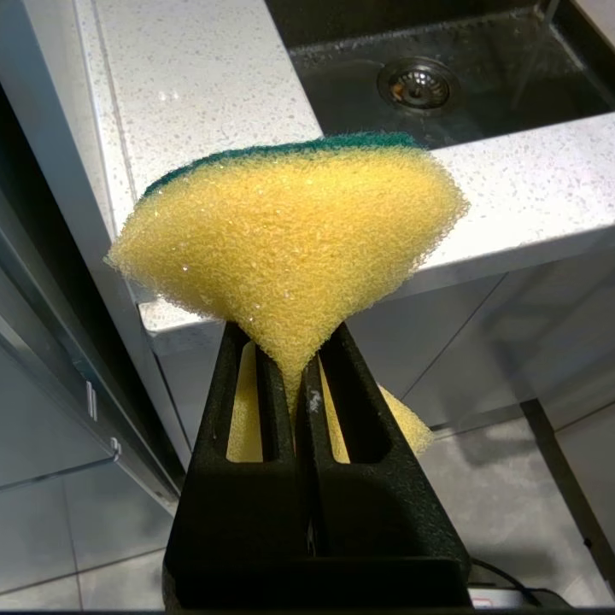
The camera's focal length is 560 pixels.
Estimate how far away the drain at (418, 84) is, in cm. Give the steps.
True span ≈ 10.8 cm
Edges: (379, 73), (458, 96)
Apparent span = √((458 - 379)² + (96 - 73)²) = 82 px
Depth = focal length × true span / apparent span = 560 × 10.8 / 82 = 73.8 cm
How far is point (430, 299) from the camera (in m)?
0.481
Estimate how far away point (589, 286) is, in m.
0.543
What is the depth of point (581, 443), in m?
0.983
